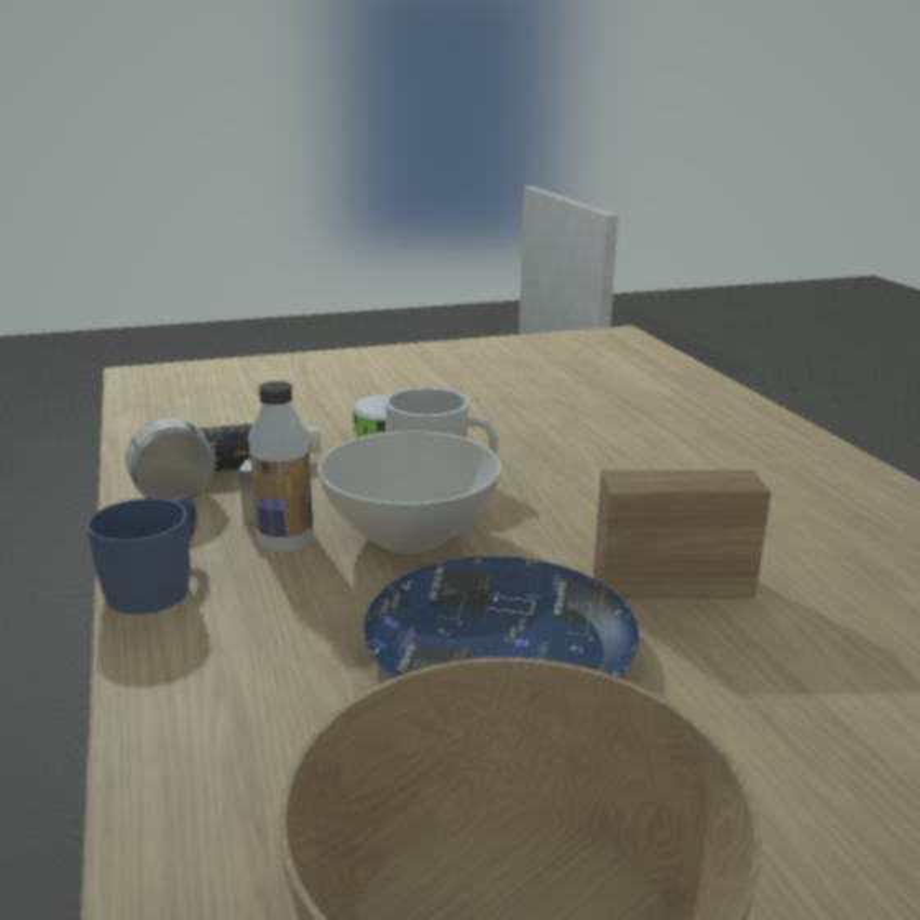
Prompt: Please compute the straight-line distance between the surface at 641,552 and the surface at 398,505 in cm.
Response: 21.1

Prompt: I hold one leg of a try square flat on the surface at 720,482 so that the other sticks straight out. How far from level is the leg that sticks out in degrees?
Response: 90

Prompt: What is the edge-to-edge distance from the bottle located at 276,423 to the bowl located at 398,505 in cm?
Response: 0.8

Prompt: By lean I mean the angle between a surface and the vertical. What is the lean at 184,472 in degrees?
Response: 0

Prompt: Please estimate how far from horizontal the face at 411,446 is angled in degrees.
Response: 73

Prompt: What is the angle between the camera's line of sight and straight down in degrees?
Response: 67

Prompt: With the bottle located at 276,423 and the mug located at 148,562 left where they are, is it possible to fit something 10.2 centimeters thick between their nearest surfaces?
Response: no

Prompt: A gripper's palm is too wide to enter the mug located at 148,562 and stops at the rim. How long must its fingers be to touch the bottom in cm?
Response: 6.5

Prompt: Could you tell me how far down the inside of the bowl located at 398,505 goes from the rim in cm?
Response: 7.3

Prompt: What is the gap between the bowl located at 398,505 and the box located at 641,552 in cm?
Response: 9.6

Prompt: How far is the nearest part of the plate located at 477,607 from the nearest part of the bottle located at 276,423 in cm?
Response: 13.4

